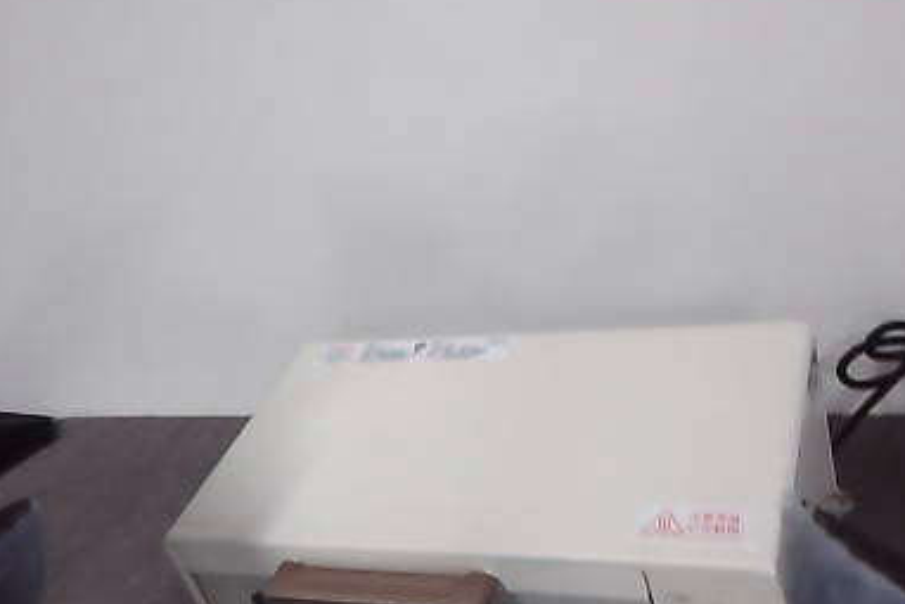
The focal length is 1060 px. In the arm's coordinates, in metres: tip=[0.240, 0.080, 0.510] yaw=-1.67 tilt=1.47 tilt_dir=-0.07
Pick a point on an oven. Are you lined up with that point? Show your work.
Oven: at (527, 538)
Where the gripper would land if lowered vertically: below the image
Error right in the image ≈ -0.006 m
Error up in the image ≈ 0.334 m
Image right, in the arm's axes = (cos(yaw), sin(yaw)) = (cos(-1.67), sin(-1.67)) = (-0.099, -0.995)
Image up, in the arm's axes = (-sin(yaw), cos(yaw)) = (0.995, -0.099)
Move = error right · image right + error up · image up = -0.006 · (-0.099, -0.995) + 0.334 · (0.995, -0.099) = (0.333, -0.027) m
New position = tip + move = (0.240, 0.080) + (0.333, -0.027) = (0.573, 0.053) m
Distance to move = √(0.333² + (-0.027)²) = 0.334 m
Lined up (within 0.02 m)? 0.334 ≥ 0.02, so no
